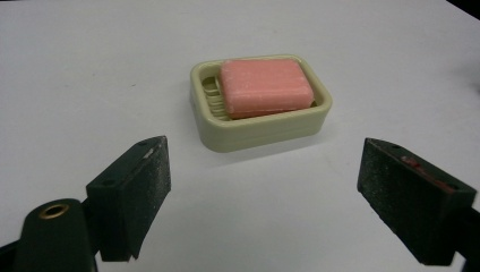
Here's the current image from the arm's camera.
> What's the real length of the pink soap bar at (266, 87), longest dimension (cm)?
I'd say 7.5 cm.
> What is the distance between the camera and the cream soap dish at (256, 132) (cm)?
About 20.8 cm from the camera.
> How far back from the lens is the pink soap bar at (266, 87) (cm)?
It's about 20.5 cm away.
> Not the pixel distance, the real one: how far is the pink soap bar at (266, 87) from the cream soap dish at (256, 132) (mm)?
Somewhere around 38 mm.
